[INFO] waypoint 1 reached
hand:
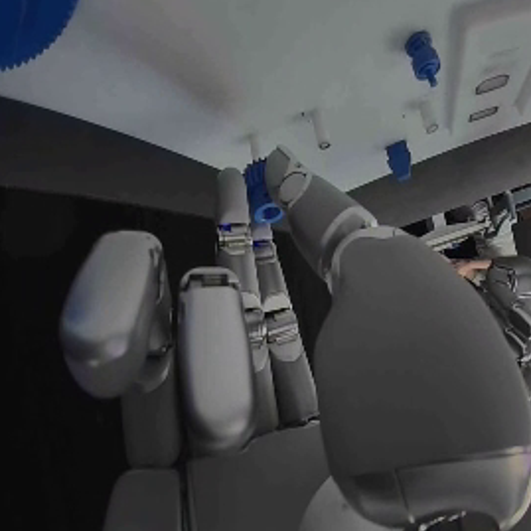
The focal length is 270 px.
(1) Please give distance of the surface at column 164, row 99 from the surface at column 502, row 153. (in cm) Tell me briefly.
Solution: Around 37.8 centimetres.
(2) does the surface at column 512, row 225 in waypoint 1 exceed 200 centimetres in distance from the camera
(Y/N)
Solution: N
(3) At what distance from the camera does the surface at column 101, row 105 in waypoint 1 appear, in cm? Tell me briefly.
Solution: Around 10.5 centimetres.
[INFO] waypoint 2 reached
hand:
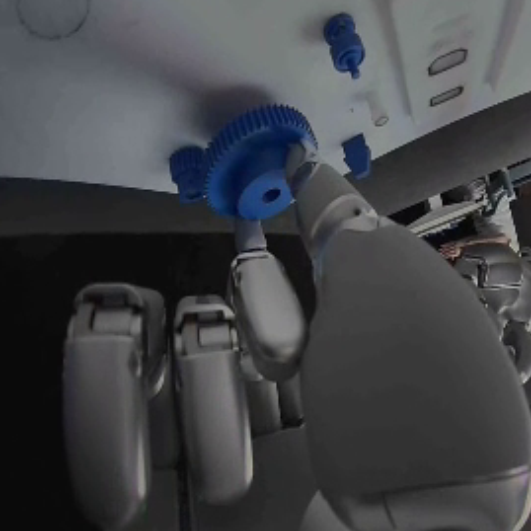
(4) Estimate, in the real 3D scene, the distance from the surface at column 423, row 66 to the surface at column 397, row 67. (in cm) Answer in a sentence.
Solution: That's roughly 1.5 centimetres.
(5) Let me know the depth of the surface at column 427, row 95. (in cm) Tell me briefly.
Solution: About 13.2 centimetres.
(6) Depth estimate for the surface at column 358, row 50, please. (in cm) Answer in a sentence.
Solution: I'd say 8.7 centimetres.
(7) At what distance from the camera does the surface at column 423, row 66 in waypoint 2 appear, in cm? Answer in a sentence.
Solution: The camera is 10.6 centimetres from the surface at column 423, row 66 in waypoint 2.
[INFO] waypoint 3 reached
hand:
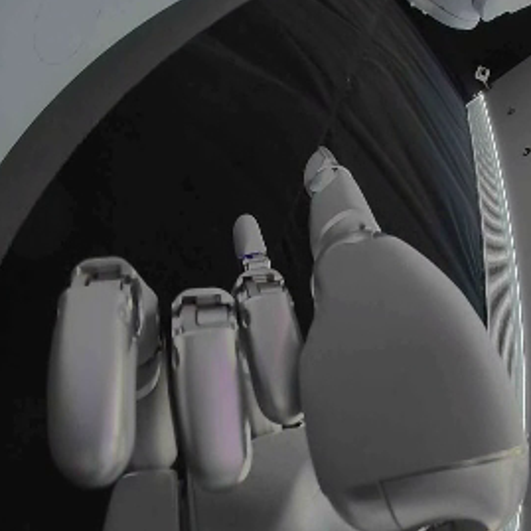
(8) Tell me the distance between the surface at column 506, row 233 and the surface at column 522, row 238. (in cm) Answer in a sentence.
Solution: They're about 11.2 centimetres apart.
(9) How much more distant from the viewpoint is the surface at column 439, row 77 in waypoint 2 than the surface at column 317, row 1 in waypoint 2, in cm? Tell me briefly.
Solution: Just about 3.7 centimetres.
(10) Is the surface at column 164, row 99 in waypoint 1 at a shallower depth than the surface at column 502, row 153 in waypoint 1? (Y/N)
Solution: Y
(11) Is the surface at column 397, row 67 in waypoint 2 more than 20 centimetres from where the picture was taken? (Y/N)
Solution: N
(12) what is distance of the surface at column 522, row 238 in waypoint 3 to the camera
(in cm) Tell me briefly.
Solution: 101.1 centimetres.
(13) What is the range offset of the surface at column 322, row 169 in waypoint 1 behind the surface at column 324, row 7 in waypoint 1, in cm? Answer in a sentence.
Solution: The surface at column 322, row 169 in waypoint 1 sits 13.6 centimetres further back.
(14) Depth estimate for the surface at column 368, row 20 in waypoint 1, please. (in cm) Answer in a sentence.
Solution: It's about 8.9 centimetres away.
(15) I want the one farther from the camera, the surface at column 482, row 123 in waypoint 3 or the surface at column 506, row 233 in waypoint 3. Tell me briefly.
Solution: the surface at column 482, row 123 in waypoint 3
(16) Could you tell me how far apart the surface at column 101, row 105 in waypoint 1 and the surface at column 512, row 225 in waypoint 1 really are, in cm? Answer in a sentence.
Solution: I get 159.9 centimetres.
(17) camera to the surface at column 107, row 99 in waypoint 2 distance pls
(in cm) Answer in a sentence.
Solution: The depth is 9.4 centimetres.
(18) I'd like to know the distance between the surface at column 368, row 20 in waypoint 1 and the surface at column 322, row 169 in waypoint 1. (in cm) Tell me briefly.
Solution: Roughly 13.2 centimetres in a straight line.
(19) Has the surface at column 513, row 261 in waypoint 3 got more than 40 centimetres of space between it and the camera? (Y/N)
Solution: Y
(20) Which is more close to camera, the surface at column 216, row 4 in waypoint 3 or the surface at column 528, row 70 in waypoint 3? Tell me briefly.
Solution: Looks like the surface at column 216, row 4 in waypoint 3.
